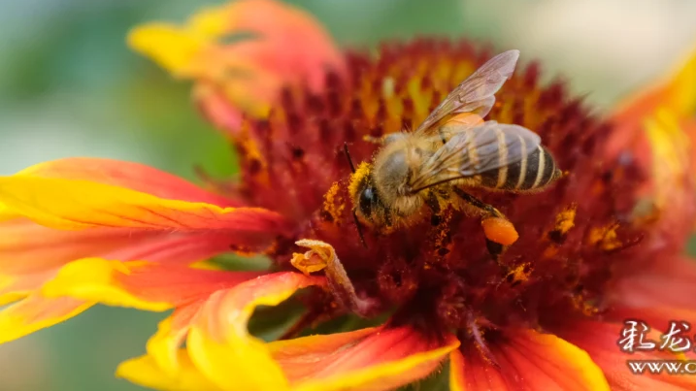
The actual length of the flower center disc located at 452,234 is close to 0.025 m.
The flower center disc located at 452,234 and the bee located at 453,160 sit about 0.005 m from each other.
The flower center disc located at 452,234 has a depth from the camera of 0.071 m.
